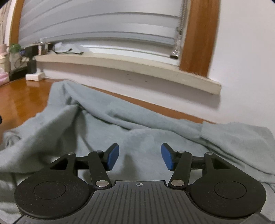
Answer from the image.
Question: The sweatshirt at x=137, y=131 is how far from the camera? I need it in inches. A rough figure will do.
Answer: From the viewpoint of this photo, the sweatshirt at x=137, y=131 is 9 inches away.

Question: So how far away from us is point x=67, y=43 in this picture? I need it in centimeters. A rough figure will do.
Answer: Point x=67, y=43 appears at a camera distance of 47 centimeters.

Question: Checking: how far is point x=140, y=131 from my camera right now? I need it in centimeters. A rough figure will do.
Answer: Along the camera's viewing axis, point x=140, y=131 is 22 centimeters out.

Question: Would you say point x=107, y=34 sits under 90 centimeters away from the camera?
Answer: Yes

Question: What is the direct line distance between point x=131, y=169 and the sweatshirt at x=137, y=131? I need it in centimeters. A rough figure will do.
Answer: The segment joining point x=131, y=169 and the sweatshirt at x=137, y=131 has a length of 7 centimeters.

